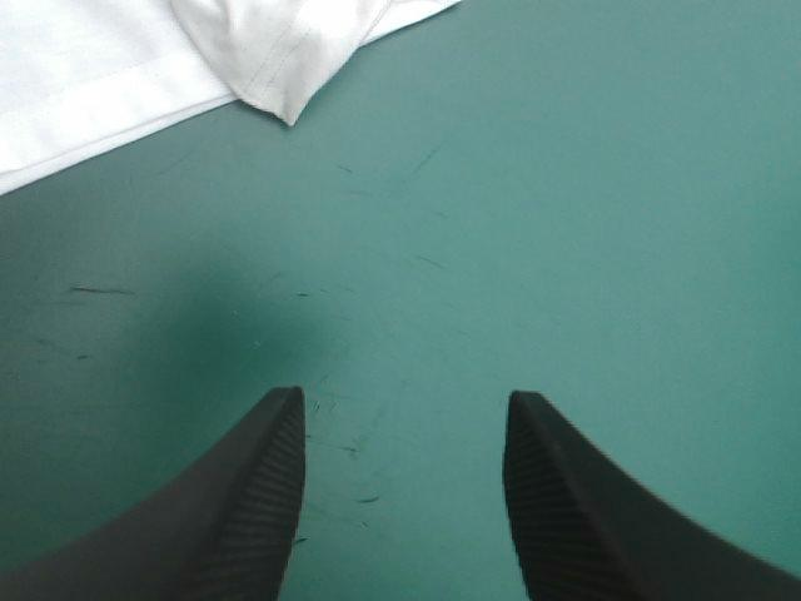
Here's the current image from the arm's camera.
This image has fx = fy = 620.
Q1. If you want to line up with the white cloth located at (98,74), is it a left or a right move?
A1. Left.

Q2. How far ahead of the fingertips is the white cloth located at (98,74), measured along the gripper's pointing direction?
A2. 14.2 cm.

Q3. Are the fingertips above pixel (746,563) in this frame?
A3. Yes.

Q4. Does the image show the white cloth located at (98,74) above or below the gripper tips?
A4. Above.

